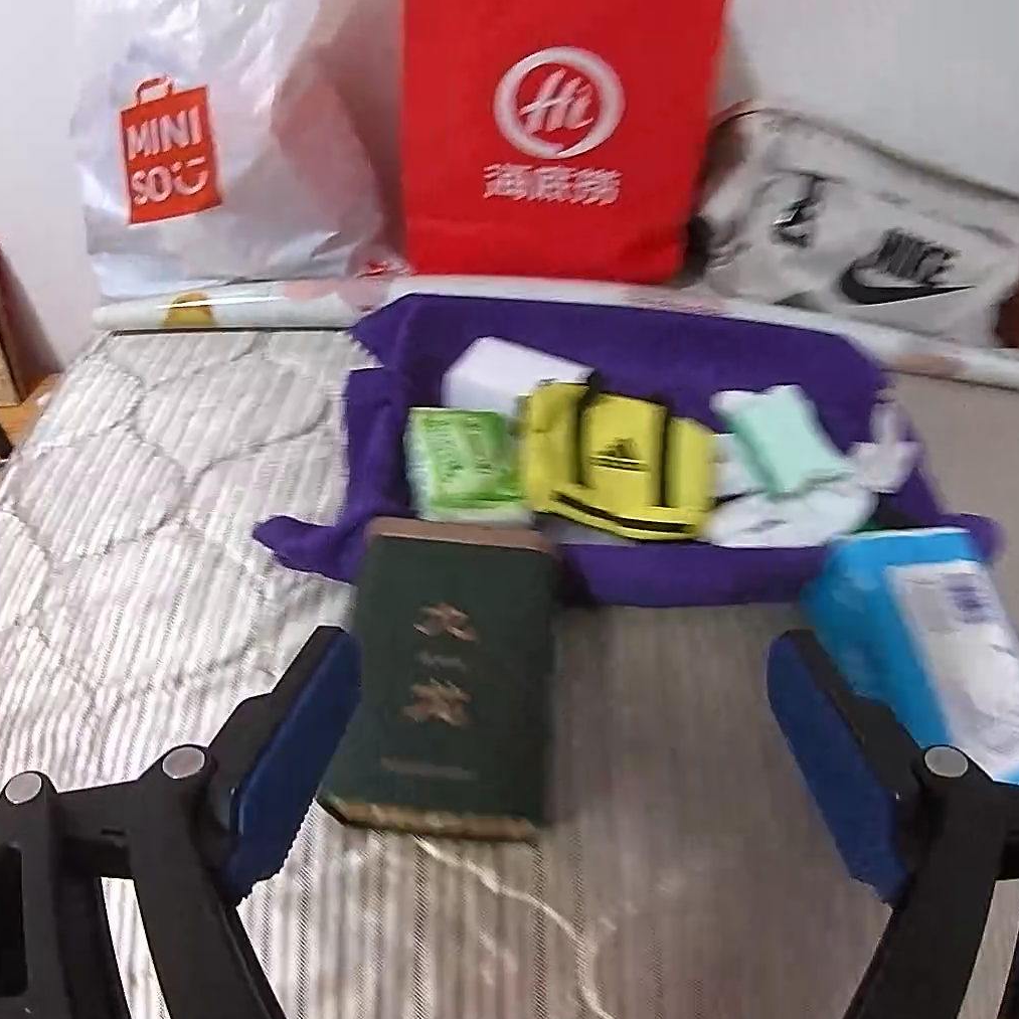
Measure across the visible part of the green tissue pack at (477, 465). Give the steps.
Real size ≈ 5.7 cm
Endpoints: (406, 463), (518, 467)
Size in the image = sqrt((518 - 406)^2 + (467 - 463)^2) = 112 px
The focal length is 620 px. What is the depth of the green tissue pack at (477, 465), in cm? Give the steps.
Depth = focal length * real size / size in the image = 620 * 5.7 / 112 = 31.6 cm
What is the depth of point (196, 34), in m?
0.275
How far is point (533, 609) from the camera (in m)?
0.232
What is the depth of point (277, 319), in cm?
41.1
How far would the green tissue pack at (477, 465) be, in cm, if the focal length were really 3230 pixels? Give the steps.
Depth = focal length * real size / size in the image = 3230 * 5.7 / 112 = 164.4 cm
